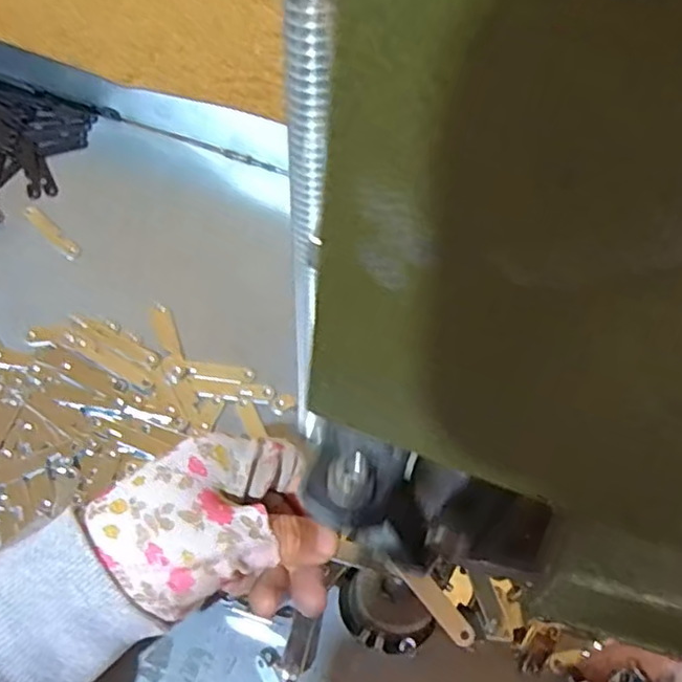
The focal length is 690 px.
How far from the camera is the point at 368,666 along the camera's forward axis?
1.031 ft

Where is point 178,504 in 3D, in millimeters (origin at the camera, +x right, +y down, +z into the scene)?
(-64, 65, 260)

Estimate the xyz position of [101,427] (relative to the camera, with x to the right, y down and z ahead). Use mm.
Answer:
(-132, 50, 366)

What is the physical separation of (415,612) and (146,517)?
140 millimetres

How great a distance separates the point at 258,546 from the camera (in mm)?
264

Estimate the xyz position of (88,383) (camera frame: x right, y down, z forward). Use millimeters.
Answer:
(-143, 27, 379)

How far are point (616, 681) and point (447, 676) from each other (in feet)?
0.240

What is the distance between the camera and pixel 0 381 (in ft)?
1.230

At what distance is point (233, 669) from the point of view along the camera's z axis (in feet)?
1.008

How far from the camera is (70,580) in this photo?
9.61 inches

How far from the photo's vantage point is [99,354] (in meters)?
0.391

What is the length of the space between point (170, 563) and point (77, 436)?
0.464 ft

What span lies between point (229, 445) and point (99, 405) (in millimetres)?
117

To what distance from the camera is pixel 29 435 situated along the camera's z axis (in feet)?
1.177

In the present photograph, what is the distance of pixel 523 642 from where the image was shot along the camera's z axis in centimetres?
32.1

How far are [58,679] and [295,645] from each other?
10.6 cm

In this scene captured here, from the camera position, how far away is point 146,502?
26.1 centimetres
